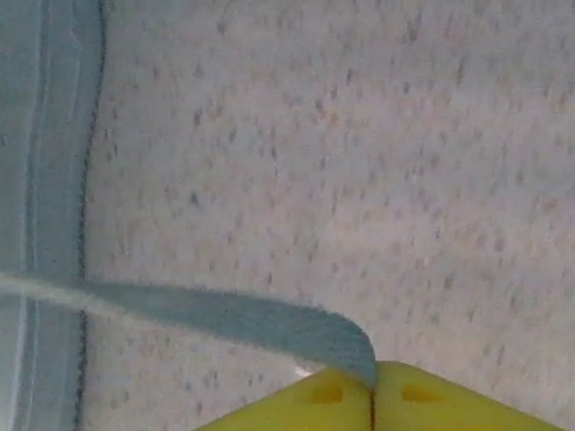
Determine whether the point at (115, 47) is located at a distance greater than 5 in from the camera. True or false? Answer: True.
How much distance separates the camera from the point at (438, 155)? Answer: About 21.9 cm.
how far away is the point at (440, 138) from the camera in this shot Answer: About 21.9 cm.
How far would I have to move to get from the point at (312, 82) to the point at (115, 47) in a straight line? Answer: About 8.3 cm.
